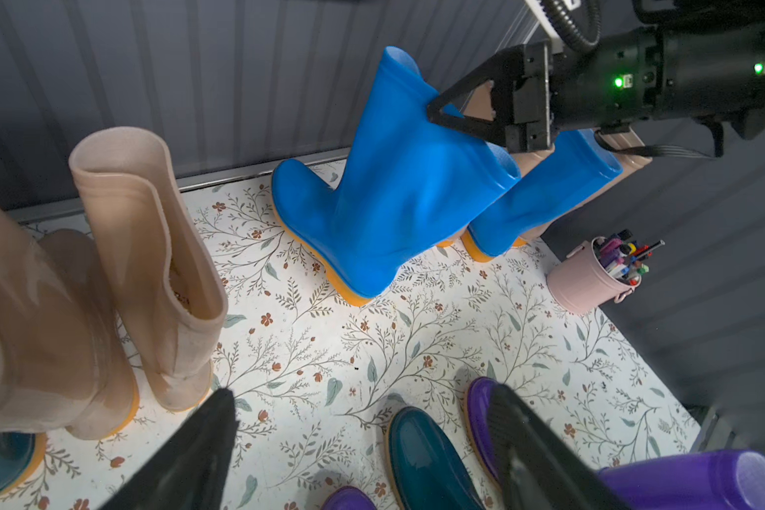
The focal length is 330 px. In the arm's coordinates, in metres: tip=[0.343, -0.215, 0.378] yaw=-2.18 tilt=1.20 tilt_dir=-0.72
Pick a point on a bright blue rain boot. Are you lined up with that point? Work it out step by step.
Bright blue rain boot: at (424, 175)
Spot straight below the gripper: (264, 486)
Offset right in the image ≈ 0.094 m
Offset up in the image ≈ 0.214 m
Image right, in the arm's axes = (cos(yaw), sin(yaw)) = (cos(-2.18), sin(-2.18)) = (-0.572, -0.820)
Image up, in the arm's axes = (-sin(yaw), cos(yaw)) = (0.820, -0.572)
Move = offset right · image right + offset up · image up = 0.094 · (-0.572, -0.820) + 0.214 · (0.820, -0.572) = (0.122, -0.199) m
New position = tip + move = (0.343, -0.215) + (0.122, -0.199) = (0.465, -0.414) m
Distance to move = √(0.122² + (-0.199)²) = 0.233 m
Lined up (within 0.02 m)? 0.233 ≥ 0.02, so no
